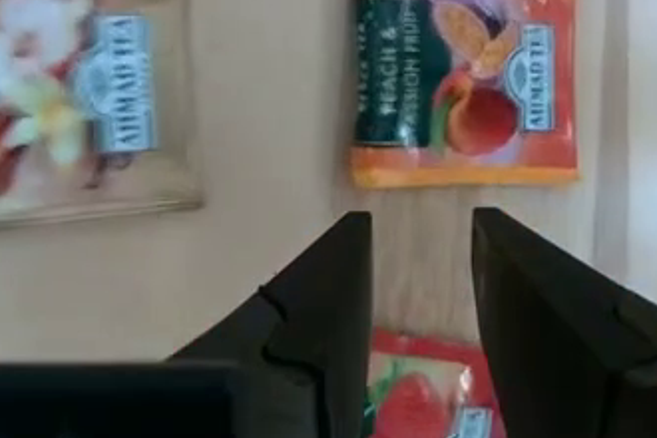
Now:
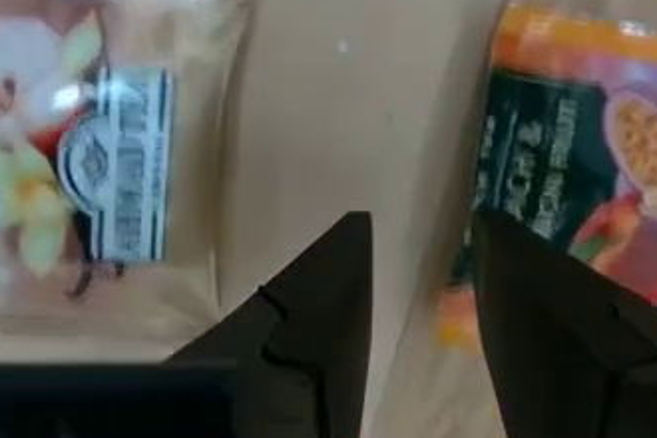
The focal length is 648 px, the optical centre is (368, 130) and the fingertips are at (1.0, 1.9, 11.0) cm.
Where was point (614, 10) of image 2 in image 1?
out of view
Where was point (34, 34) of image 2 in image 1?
[43, 0]
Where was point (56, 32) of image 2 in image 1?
out of view
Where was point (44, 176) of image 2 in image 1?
[62, 96]
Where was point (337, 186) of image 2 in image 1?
[268, 82]
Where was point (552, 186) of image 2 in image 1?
[410, 64]
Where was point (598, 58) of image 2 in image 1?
out of view
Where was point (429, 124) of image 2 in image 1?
[320, 35]
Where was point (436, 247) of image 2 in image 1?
[342, 119]
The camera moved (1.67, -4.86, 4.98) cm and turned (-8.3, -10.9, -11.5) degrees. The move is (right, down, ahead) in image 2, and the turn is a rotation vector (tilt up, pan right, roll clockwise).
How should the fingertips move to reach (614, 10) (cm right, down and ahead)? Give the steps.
Same point in image 1: out of view, so can't triangulate
Depth by eye ≈ 12.4 cm
Right of the camera = (x - centre x) × depth / focal length = (614 - 368) × 12.4 / 648 = 4.7 cm
Down from the camera = (y - centre y) × depth / focal length = (10 - 130) × 12.4 / 648 = -2.3 cm
Offset = (right, down, depth) - fingertips = (4.7, -2.3, 12.4) - (1.0, 1.9, 11.0) = (3.7, -4.2, 1.4) cm
Is that point where the fingertips would close? no
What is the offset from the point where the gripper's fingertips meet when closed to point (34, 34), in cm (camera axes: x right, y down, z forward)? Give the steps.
Same point in image 1: (43, 0)
Lens distortion: small
Corrected for the turn = (43, 0) rotated by (8.3, 10.9, 11.5) degrees = (214, -138)
Disparity in x = 214 - 34 = 180 px
Pixels from centre = 214 - 368 = -154 px
Depth = (focal length × move right - pixels from centre × move ahead) / disparity = (648 × 1.67 - (-154) × 4.98) / 180 = (1082.16 - (-766.92)) / 180 = 1849.08 / 180 = 10.3 cm
Right of the camera = (x - centre x) × depth / focal length = (34 - 368) × 10.3 / 648 = -5.3 cm
Down from the camera = (y - centre y) × depth / focal length = (34 - 130) × 10.3 / 648 = -1.5 cm
Offset = (right, down, depth) - fingertips = (-5.3, -1.5, 10.3) - (1.0, 1.9, 11.0) = (-6.3, -3.4, -0.7) cm
Is that point where the fingertips would close? no
